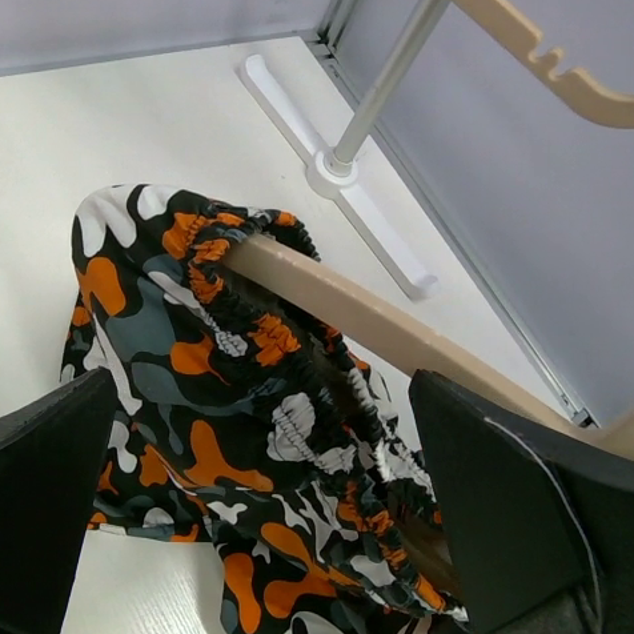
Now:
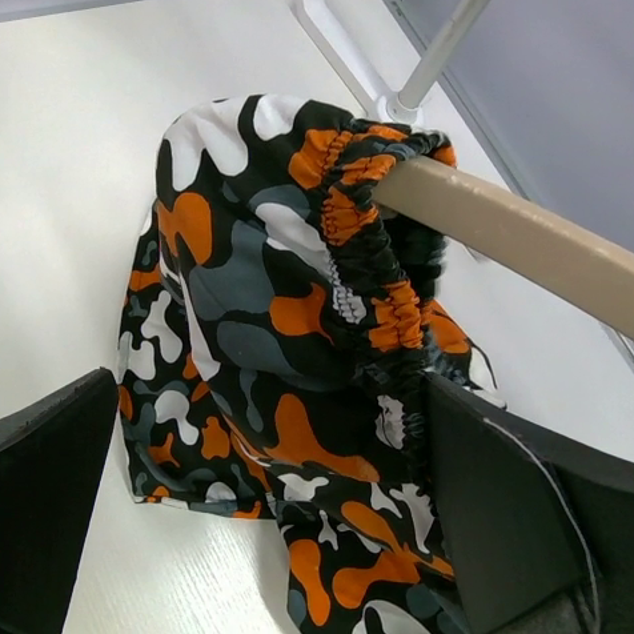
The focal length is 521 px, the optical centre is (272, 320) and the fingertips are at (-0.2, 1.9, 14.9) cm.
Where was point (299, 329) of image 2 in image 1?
[194, 369]
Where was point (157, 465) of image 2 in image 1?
[96, 493]
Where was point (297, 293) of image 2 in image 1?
[193, 339]
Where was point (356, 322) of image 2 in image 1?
[241, 355]
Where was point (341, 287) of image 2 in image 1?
[221, 331]
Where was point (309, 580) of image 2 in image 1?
[242, 590]
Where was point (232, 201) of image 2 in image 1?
[133, 262]
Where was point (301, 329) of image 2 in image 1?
[196, 369]
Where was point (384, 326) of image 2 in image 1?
[266, 348]
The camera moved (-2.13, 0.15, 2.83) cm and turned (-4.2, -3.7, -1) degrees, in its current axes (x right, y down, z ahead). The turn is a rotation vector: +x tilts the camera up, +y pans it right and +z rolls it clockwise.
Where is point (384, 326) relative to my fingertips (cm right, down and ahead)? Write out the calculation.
In image 1: (266, 348)
Lens distortion: small
Without the rotation = (266, 348) rotated by (4.2, 3.7, 1) degrees = (300, 310)
Disparity in x = 300 - 384 = -84 px
Pixels from centre = 300 - 272 = 28 px
Depth = (focal length * move right - pixels from centre * move ahead) / disparity = (521 * (-2.13) - 28 * 2.83) / (-84) = (-1109.73 - 79.24) / (-84) = -1188.97 / (-84) = 14.2 cm
Right of the camera = (x - centre x) * depth / focal length = (384 - 272) * 14.2 / 521 = 3.1 cm
Down from the camera = (y - centre y) * depth / focal length = (326 - 320) * 14.2 / 521 = 0.2 cm
Offset = (right, down, depth) - fingertips = (3.1, 0.2, 14.2) - (-0.2, 1.9, 14.9) = (3.3, -1.7, -0.7) cm
Between the fingers? maybe
